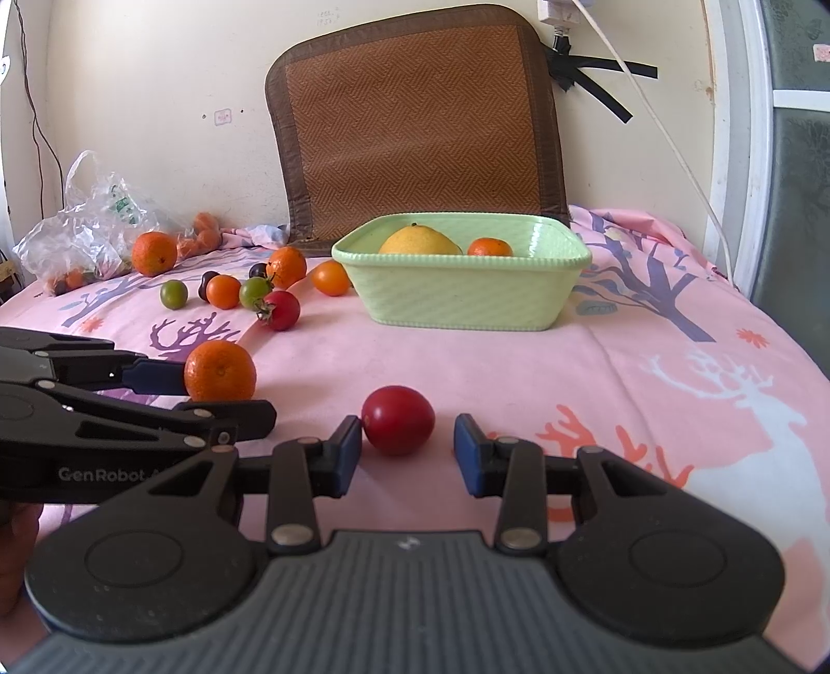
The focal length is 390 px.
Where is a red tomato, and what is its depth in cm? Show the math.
Location: (397, 420)
Edges: (371, 394), (423, 446)
Span in the image = √((423 − 371)² + (446 − 394)²) = 74 px
Real span ≈ 2.8 cm
Distance from the camera = focal length × real span / span in the image = 390 × 2.8 / 74 = 14.8 cm
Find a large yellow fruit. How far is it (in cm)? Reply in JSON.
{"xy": [419, 242], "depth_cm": 24.5}
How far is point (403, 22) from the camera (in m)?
0.393
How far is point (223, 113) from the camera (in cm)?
49.8
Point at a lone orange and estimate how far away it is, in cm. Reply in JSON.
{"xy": [154, 253], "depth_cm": 42.1}
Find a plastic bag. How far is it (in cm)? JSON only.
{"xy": [88, 228], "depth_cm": 46.5}
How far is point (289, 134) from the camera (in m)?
0.494
